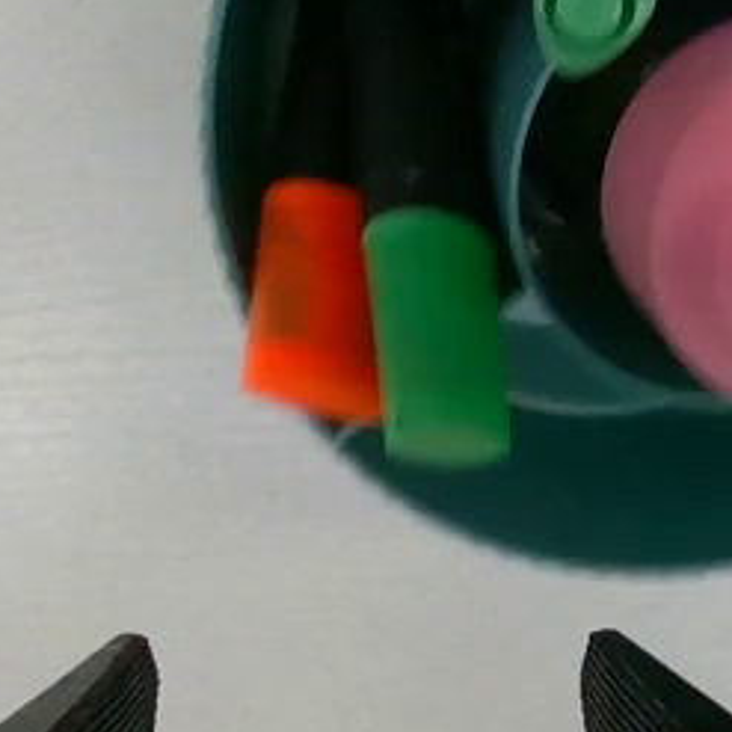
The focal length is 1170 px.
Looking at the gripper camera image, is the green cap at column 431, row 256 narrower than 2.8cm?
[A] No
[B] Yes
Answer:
B
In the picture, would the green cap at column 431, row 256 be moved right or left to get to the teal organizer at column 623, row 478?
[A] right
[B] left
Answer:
A
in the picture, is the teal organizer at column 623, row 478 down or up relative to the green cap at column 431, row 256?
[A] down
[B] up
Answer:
A
